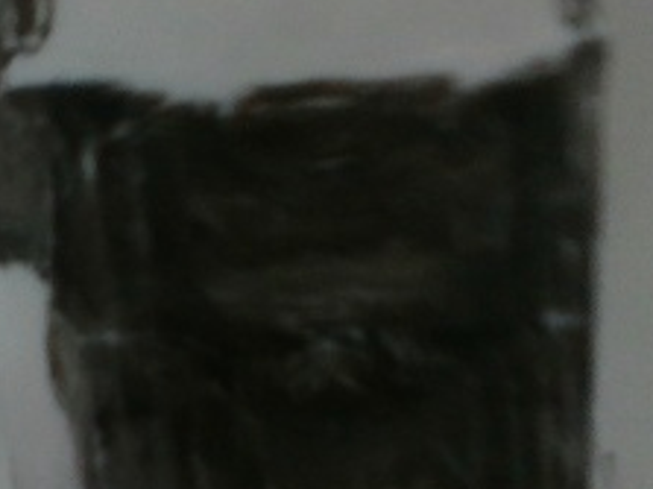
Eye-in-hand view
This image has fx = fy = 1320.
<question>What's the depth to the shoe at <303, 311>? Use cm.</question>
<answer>Its depth is about 8.3 centimeters.</answer>
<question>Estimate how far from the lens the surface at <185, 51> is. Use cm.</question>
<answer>Approximately 8.3 centimeters.</answer>
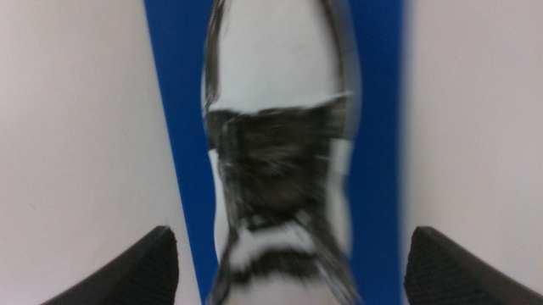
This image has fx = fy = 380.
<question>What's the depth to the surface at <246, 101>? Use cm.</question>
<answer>Its depth is about 12.2 centimeters.</answer>
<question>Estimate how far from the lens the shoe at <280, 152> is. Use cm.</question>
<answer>Approximately 12.4 centimeters.</answer>
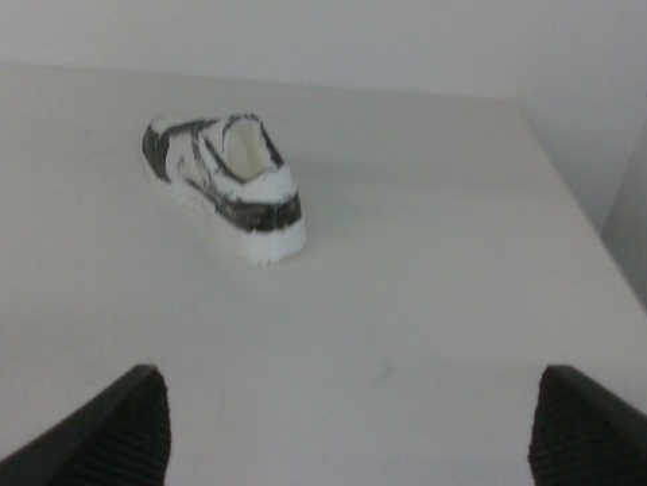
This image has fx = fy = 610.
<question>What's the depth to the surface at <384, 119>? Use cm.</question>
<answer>Its depth is about 57.5 centimeters.</answer>
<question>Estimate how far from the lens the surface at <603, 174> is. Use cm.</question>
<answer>Approximately 69.5 centimeters.</answer>
